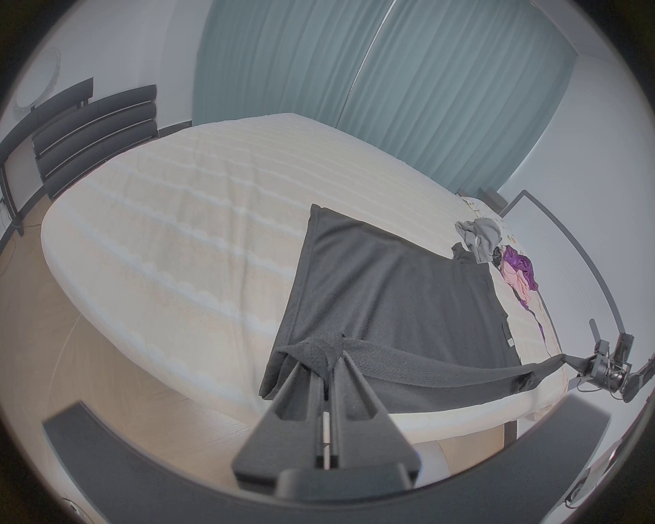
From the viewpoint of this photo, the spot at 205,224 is 22.3 cm away.
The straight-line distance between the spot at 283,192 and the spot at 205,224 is 16.5 cm.
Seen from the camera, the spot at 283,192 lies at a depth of 33.3 cm.
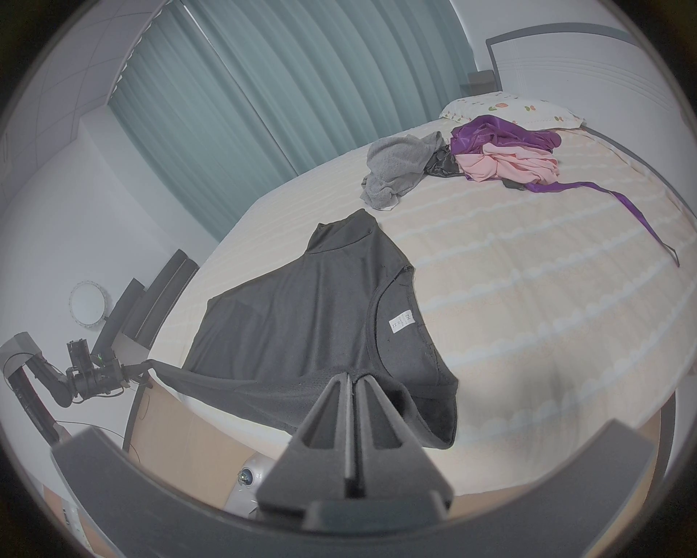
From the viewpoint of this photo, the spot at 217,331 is 40.9 cm away.
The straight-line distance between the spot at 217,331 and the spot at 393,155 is 61.8 cm.
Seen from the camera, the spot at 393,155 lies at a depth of 40.2 cm.
